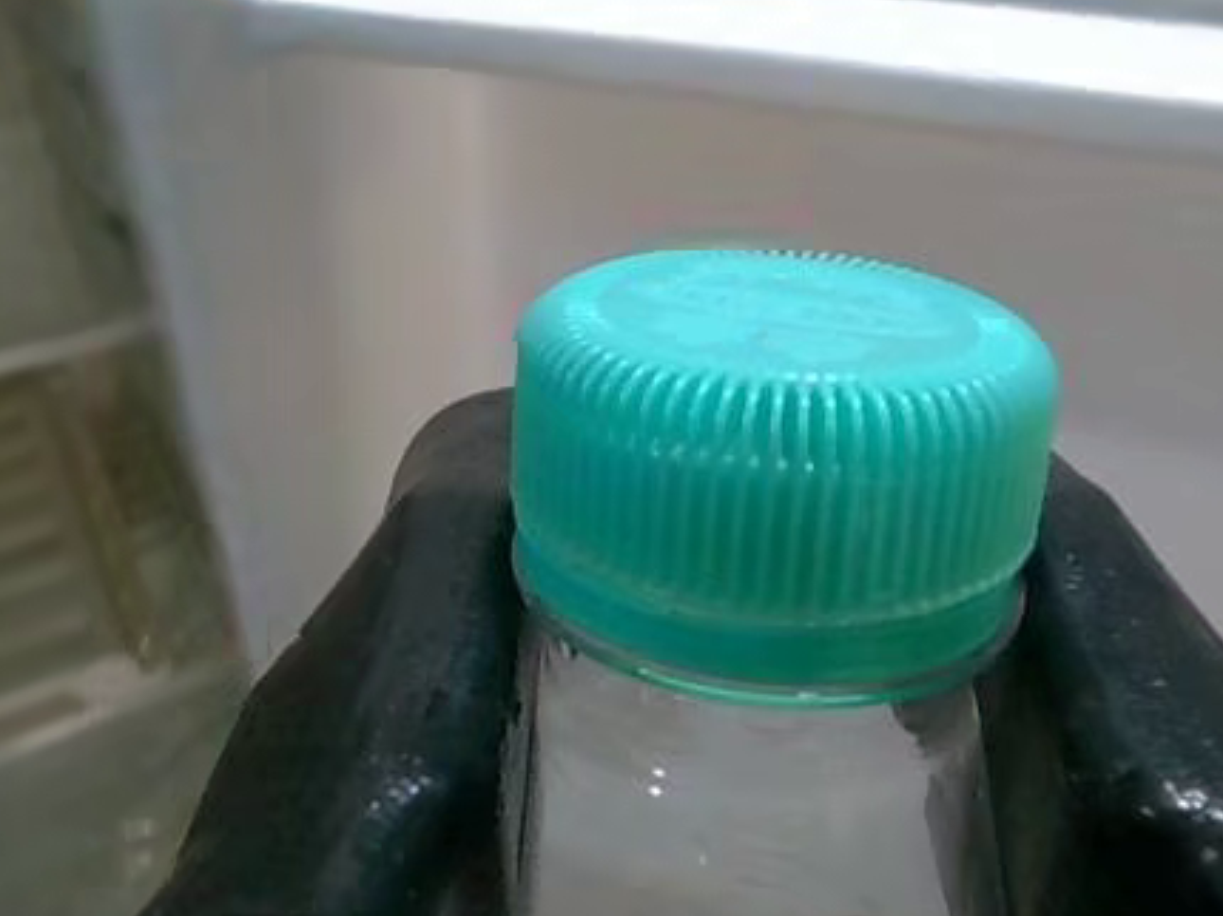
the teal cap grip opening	31 millimetres
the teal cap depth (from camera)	57 millimetres
